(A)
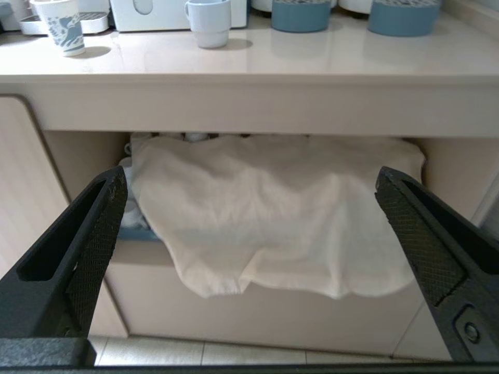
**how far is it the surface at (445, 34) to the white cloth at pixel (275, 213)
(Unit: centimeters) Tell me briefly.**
Somewhere around 48.0 cm.

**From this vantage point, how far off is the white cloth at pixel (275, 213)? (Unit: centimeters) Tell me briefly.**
Approximately 80.4 cm.

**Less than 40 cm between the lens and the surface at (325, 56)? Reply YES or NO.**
NO

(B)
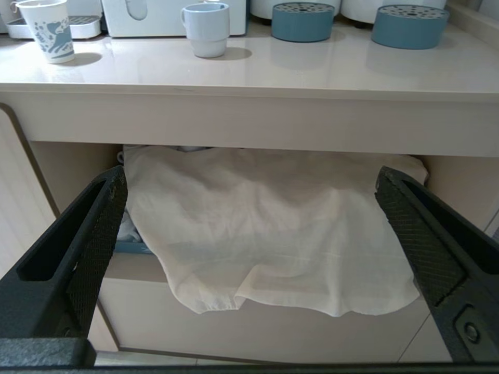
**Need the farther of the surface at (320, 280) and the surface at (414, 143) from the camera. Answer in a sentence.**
I think the surface at (320, 280).

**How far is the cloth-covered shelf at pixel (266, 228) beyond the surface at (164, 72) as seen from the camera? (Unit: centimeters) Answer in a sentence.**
I'd say 25.2 cm.

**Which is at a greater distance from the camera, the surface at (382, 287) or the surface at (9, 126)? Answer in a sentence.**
The surface at (382, 287) is further.

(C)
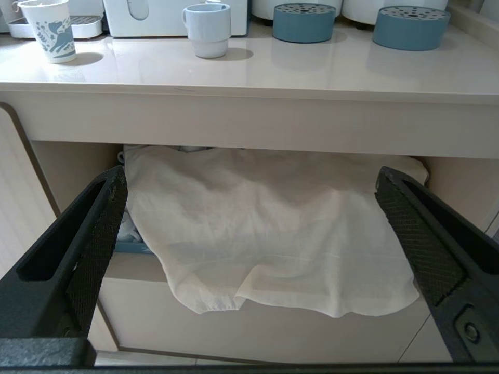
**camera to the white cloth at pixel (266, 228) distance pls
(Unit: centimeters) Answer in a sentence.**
I'd estimate 77.4 cm.

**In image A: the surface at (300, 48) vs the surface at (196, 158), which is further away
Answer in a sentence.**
I think the surface at (196, 158).

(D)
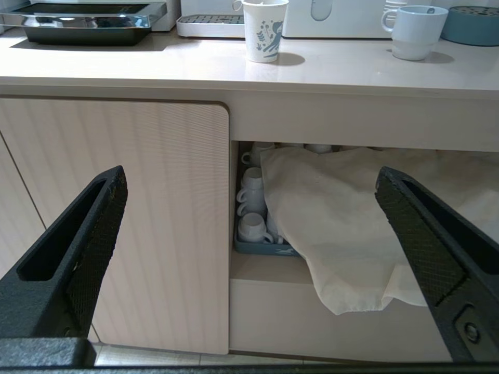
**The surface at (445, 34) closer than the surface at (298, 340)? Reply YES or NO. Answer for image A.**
YES

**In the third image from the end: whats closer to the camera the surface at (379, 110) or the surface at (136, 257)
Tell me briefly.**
Should be the surface at (379, 110).

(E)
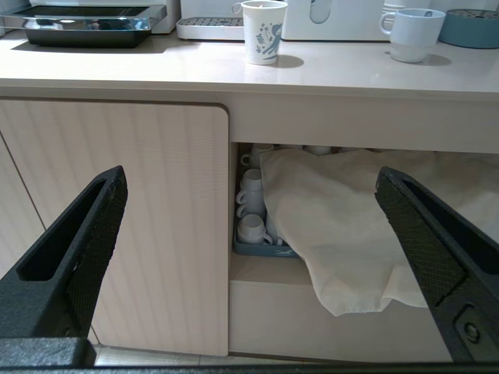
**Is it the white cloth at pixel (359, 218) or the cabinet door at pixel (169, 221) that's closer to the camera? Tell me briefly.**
The cabinet door, it seems.

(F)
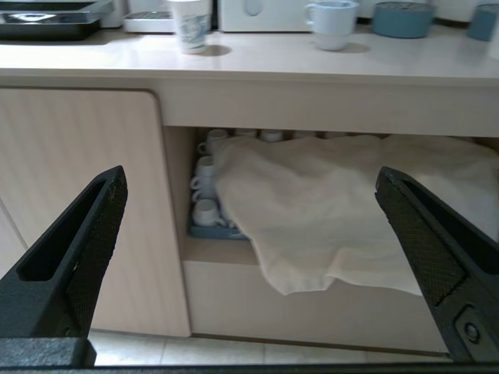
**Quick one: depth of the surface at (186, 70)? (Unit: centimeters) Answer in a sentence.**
I'd estimate 55.0 cm.

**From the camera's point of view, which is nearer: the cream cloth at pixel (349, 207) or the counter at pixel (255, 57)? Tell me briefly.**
Going with the counter.

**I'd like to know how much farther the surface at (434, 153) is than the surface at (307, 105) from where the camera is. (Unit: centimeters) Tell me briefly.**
Approximately 30.3 cm.

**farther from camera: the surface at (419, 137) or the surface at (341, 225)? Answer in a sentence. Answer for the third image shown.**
I'd go with the surface at (341, 225).

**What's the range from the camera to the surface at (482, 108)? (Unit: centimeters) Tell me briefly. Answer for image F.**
Somewhere near 58.1 cm.

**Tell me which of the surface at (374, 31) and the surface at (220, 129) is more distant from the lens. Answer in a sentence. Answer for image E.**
I'd go with the surface at (374, 31).

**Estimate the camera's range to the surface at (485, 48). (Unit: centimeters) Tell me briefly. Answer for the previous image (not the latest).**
Roughly 69.0 cm from the viewpoint.

